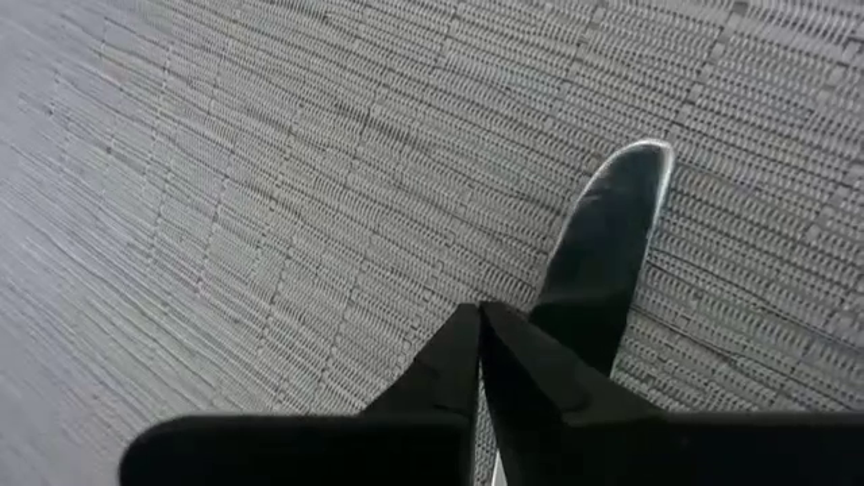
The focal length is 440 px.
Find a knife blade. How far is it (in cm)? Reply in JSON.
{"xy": [602, 257], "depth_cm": 9.7}
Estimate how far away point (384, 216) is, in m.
0.116
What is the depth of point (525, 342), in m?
0.081
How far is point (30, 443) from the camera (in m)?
0.195
